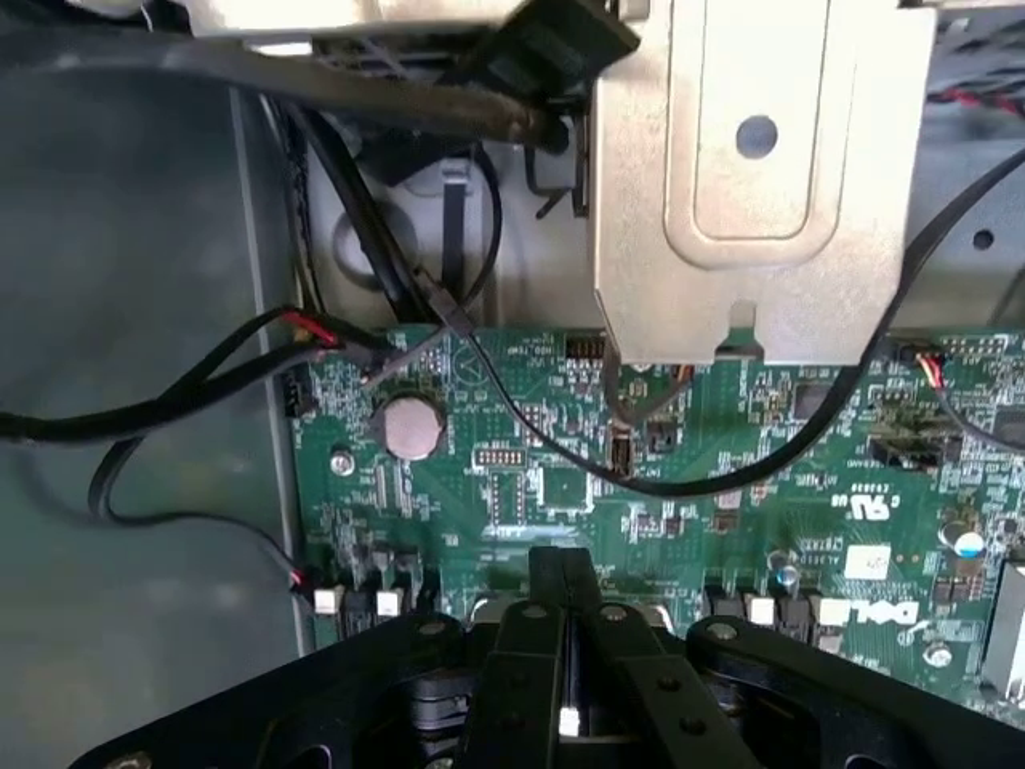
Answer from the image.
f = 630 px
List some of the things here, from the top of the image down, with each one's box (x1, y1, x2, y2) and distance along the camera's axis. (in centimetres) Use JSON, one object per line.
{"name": "silver metal bracket", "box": [591, 0, 935, 364], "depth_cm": 9.6}
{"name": "black cable", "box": [0, 26, 569, 152], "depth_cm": 9.3}
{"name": "black cable", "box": [261, 96, 327, 314], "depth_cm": 19.2}
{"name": "black cable", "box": [285, 104, 429, 322], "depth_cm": 19.6}
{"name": "black cable", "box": [461, 146, 504, 309], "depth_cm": 19.3}
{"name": "black cable tie", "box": [415, 269, 476, 340], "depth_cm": 14.8}
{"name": "black cable", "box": [88, 308, 298, 572], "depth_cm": 11.6}
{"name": "green circuit board", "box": [293, 330, 1025, 726], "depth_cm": 19.7}
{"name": "black cable", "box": [0, 343, 322, 445], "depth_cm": 10.9}
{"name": "black cable", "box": [601, 343, 692, 429], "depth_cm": 19.2}
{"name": "black cable", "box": [934, 388, 1025, 455], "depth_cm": 17.5}

